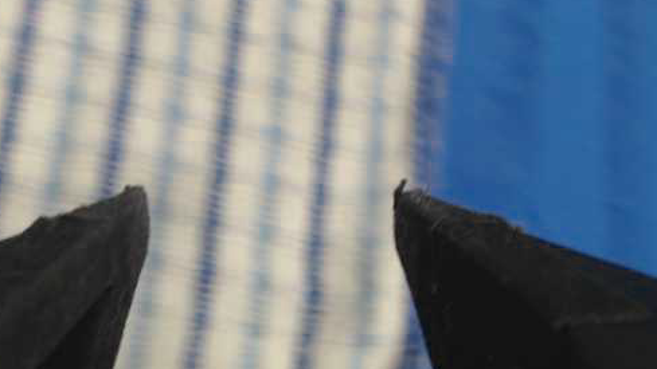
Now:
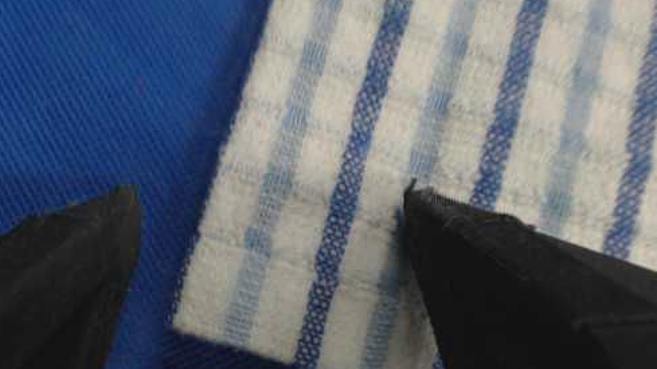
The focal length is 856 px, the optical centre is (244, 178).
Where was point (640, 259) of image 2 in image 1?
[227, 244]
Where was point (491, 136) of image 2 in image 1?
[102, 164]
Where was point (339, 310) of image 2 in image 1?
out of view
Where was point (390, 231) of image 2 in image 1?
hidden
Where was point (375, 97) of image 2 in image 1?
[6, 144]
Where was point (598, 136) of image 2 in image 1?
[187, 154]
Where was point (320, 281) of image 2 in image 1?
out of view
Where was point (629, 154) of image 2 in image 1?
[213, 165]
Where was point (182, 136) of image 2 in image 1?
out of view
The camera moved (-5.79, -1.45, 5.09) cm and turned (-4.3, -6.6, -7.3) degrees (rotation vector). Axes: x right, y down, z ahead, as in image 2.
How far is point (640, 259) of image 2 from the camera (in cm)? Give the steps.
In image 1: (227, 244)
Lens distortion: small
Corrected for the turn = (227, 244) rotated by (4.3, 6.6, 7.3) degrees = (321, 183)
Disparity in x = 321 - 640 = -319 px
Pixels from centre = 321 - 244 = 77 px
Depth = (focal length * move right - pixels from centre * move ahead) / disparity = (856 * (-5.79) - 77 * 5.09) / (-319) = (-4956.24 - 391.93) / (-319) = -5348.17 / (-319) = 16.8 cm
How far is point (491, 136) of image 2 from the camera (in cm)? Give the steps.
In image 1: (102, 164)
Lens distortion: small
Corrected for the turn = (102, 164) rotated by (4.3, 6.6, 7.3) degrees = (208, 89)
Disparity in x = 208 - 491 = -283 px
Pixels from centre = 208 - 244 = -36 px
Depth = (focal length * move right - pixels from centre * move ahead) / disparity = (856 * (-5.79) - (-36) * 5.09) / (-283) = (-4956.24 - (-183.24)) / (-283) = -4773 / (-283) = 16.9 cm
